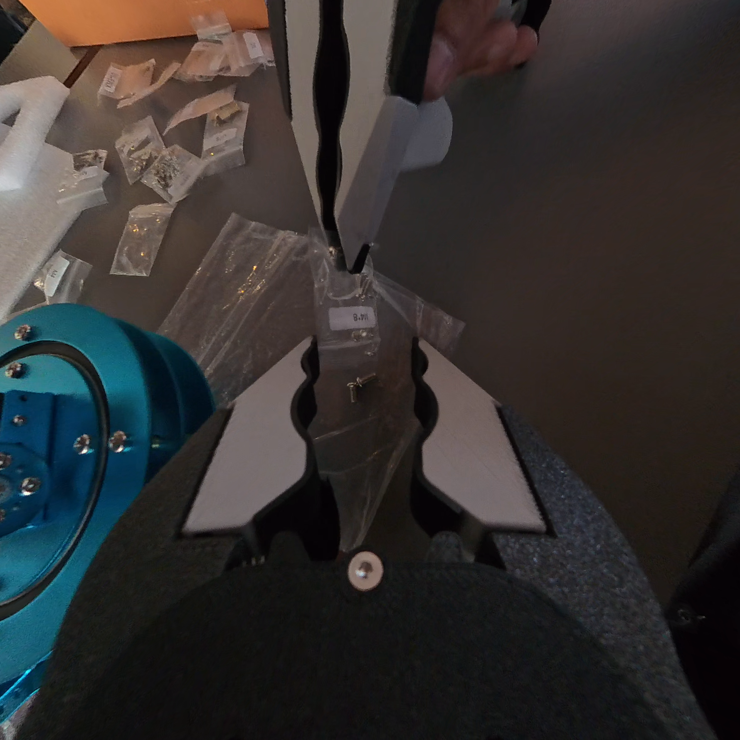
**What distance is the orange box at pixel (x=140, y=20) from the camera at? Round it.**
approximately 28cm

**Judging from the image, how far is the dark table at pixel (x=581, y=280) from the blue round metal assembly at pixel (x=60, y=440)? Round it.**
approximately 21cm

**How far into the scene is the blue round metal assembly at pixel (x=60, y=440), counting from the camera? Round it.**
approximately 10cm

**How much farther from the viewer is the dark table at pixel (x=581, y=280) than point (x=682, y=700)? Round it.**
approximately 10cm

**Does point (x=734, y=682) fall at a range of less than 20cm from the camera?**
yep

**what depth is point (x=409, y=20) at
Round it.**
approximately 9cm

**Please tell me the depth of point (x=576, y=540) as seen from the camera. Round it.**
approximately 6cm

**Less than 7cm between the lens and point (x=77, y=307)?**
nope

